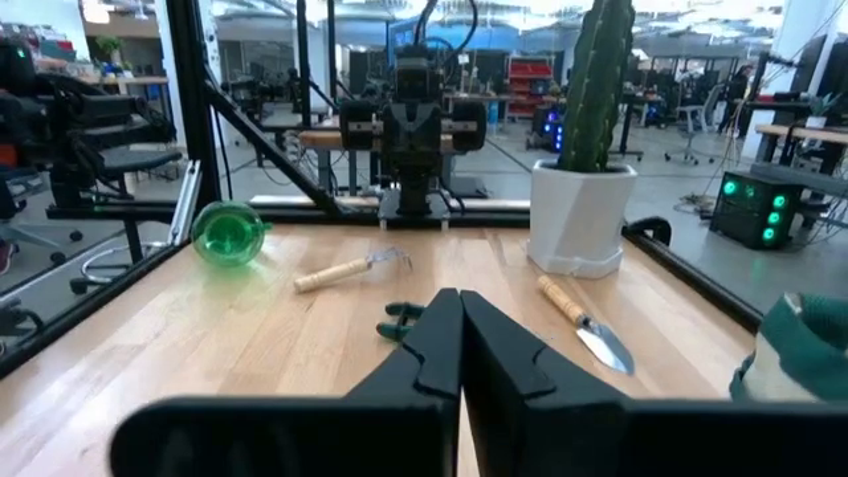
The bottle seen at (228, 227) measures 8.6 cm across.
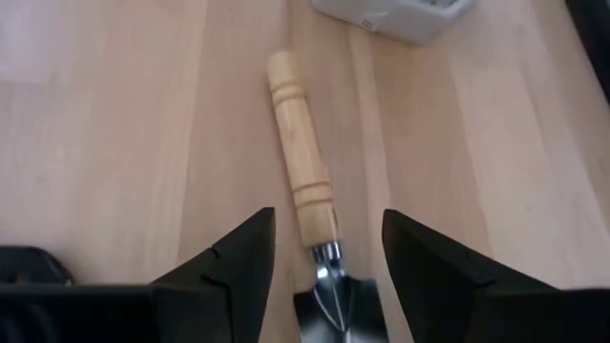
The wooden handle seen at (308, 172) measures 1.6 cm across.
